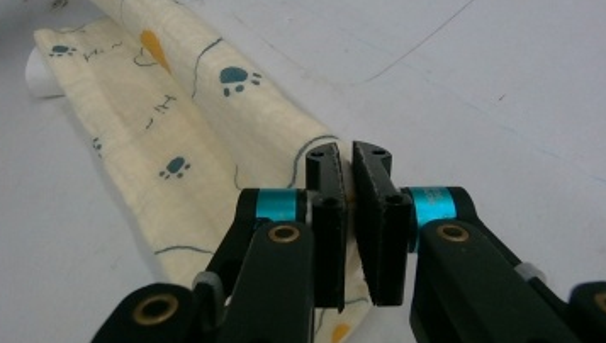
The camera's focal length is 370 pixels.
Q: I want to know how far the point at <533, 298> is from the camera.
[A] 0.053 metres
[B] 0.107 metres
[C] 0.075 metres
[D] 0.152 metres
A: A
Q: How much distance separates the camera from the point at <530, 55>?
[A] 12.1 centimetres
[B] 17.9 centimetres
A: B
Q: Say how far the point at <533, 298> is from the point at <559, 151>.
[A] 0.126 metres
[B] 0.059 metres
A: A
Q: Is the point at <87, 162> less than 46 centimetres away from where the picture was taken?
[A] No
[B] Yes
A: B
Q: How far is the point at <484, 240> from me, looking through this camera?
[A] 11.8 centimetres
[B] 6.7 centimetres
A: B
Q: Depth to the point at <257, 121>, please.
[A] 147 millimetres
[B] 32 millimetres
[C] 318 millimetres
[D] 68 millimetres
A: A
